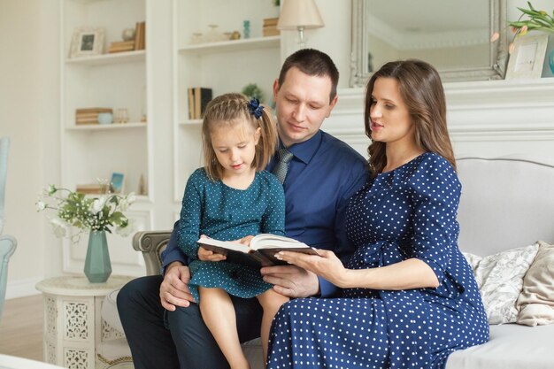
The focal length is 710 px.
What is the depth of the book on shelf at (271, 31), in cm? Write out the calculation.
Opposite edges: (262, 32), (279, 31)
Physical size: about 11.8 cm
Size in the image = sqrt((279 - 262)^2 + (32 - 31)^2) = 17 px
Distance = focal length * physical size / size in the image = 710 * 11.8 / 17 = 492.8 cm
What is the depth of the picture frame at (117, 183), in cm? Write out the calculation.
Opposite edges: (118, 172), (114, 192)
Physical size: about 16.1 cm
Size in the image = sqrt((118 - 114)^2 + (192 - 172)^2) = 20 px
Distance = focal length * physical size / size in the image = 710 * 16.1 / 20 = 571.6 cm
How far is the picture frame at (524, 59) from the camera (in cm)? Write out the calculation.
Opposite edges: (526, 34), (526, 79)
Physical size: about 22.4 cm
Size in the image = 79 - 34 = 45 px
Distance = focal length * physical size / size in the image = 710 * 22.4 / 45 = 353.4 cm
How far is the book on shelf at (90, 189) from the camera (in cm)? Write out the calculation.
Opposite edges: (76, 189), (109, 189)
Physical size: about 25.9 cm
Size in the image = 109 - 76 = 33 px
Distance = focal length * physical size / size in the image = 710 * 25.9 / 33 = 557.2 cm
